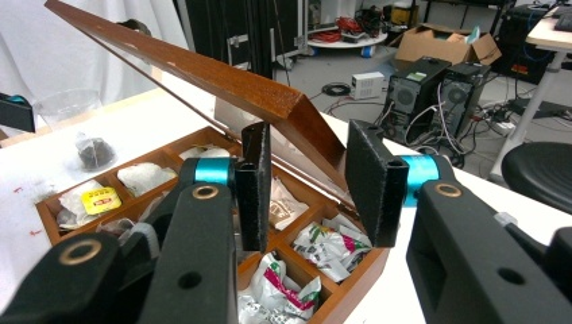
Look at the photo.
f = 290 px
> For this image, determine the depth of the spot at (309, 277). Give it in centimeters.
Approximately 20.7 cm.
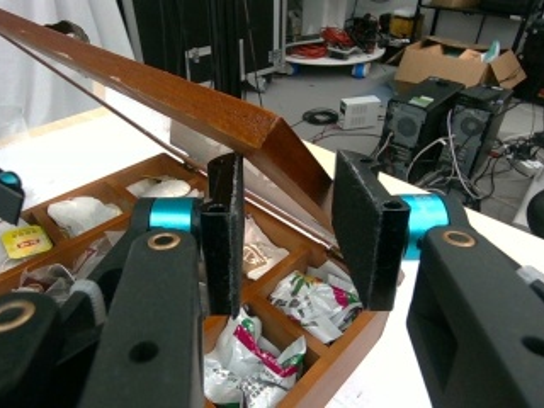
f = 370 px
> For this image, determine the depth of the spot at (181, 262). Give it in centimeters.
Approximately 6.5 cm.
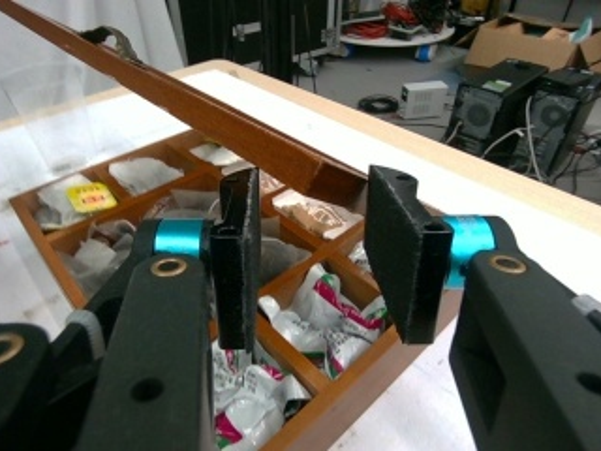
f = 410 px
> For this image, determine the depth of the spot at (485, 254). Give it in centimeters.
Approximately 7.6 cm.
